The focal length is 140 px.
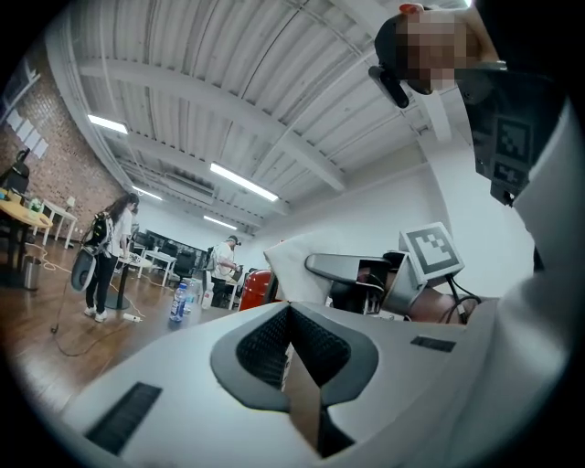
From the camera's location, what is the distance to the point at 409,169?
1.430 m

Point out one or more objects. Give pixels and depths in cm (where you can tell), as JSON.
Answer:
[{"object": "water bottle", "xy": [178, 300]}, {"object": "extinguisher", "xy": [257, 284], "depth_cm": 23.2}]

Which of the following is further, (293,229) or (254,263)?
(254,263)

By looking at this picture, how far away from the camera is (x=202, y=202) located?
419.6cm

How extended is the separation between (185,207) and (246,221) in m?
2.342

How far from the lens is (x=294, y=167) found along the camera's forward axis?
2426mm

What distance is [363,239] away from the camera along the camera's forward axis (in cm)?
186.9

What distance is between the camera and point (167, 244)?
3794 mm

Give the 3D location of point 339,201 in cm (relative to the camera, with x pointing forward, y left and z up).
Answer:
(243.8, -86.4, 60.0)

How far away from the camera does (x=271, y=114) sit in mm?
1502

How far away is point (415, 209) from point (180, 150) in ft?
14.029

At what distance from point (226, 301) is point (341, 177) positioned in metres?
4.378

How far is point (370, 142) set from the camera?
5.329 ft

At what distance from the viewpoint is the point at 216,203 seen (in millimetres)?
4254

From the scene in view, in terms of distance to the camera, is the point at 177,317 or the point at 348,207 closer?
the point at 177,317

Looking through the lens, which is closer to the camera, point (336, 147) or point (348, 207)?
point (336, 147)

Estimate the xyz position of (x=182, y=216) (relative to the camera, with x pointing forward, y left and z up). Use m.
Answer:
(4.161, 3.957, 0.640)

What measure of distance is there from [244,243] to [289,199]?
281.2cm
